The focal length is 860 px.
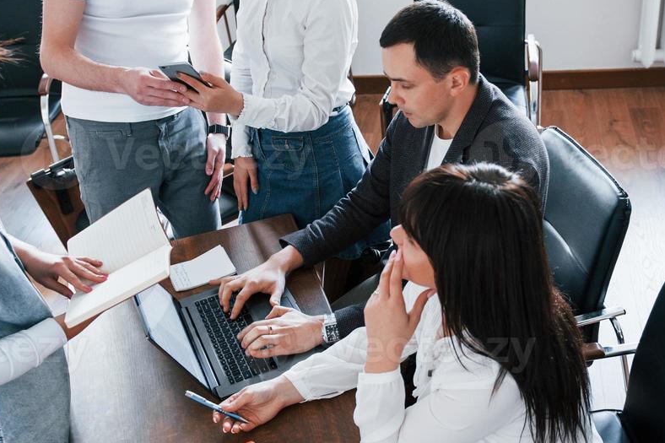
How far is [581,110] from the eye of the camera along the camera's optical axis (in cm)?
448

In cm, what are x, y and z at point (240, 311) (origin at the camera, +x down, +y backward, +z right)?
(20, -192, -20)

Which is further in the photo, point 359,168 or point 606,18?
point 606,18

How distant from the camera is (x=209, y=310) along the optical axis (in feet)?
6.30

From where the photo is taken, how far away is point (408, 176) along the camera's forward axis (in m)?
2.18

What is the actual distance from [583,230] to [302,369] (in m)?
0.77

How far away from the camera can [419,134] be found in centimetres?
217

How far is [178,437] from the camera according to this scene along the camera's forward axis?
1.63 m

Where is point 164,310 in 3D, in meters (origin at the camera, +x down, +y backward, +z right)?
(0.20, -1.95, -0.38)

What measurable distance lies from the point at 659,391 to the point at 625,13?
314 cm

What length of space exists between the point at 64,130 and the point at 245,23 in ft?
8.87

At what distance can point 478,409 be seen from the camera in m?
1.47

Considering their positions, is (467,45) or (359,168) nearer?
(467,45)

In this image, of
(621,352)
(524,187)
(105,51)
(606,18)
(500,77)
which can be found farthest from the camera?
(606,18)

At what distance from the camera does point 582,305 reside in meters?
2.02

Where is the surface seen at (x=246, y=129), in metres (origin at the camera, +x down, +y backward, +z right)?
(-0.26, -2.45, -0.25)

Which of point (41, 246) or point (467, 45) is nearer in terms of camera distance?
point (467, 45)

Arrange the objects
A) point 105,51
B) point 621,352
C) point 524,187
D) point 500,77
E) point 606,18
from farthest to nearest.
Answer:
point 606,18
point 500,77
point 105,51
point 621,352
point 524,187

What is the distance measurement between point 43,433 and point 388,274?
2.37 ft

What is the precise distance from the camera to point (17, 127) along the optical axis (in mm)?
3590

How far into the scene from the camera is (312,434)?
5.31 feet

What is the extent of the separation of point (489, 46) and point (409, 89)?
5.23 ft

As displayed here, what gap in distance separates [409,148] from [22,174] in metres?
2.92
